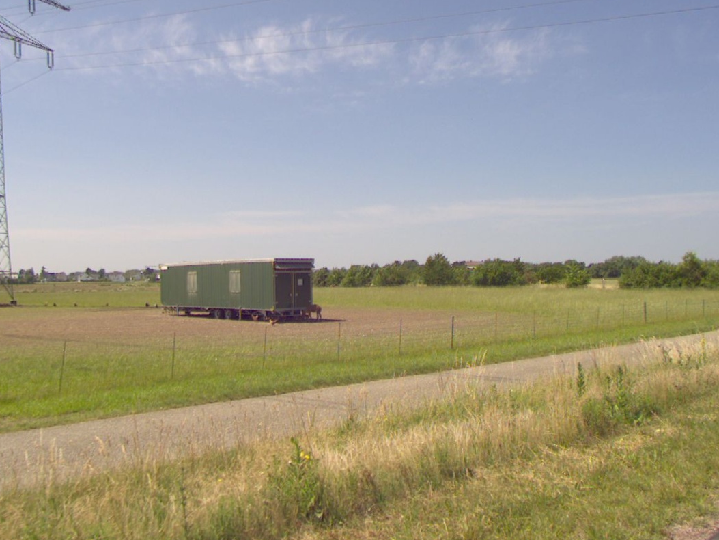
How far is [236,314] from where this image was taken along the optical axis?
40727 millimetres

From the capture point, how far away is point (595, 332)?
2872 centimetres

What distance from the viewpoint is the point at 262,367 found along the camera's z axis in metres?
16.7

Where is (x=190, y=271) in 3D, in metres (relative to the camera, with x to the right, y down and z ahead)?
(-10.75, 0.14, 42.22)

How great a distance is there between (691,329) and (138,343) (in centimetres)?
2243

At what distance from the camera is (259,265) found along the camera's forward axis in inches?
1480

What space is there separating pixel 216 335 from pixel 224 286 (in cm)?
1256

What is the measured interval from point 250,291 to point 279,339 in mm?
12735

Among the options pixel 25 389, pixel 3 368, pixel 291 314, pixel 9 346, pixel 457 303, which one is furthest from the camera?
pixel 457 303

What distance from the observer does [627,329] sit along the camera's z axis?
99.2 ft

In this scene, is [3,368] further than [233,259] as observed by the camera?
No

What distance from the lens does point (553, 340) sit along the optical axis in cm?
2572

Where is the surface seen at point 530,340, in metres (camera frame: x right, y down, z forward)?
(6.03, 2.43, 25.25)

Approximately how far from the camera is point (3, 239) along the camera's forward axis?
57.2 metres

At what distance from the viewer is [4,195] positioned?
186ft

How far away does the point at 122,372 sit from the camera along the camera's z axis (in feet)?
51.1

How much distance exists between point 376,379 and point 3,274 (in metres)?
53.0

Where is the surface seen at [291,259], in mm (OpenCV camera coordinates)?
(-3788, -545, 37406)

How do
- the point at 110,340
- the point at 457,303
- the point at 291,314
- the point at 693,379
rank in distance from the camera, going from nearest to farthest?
the point at 693,379
the point at 110,340
the point at 291,314
the point at 457,303

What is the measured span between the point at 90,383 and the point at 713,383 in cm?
1121

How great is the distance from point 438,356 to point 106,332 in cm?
1636

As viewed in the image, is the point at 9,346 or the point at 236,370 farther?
the point at 9,346

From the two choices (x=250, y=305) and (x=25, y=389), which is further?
(x=250, y=305)
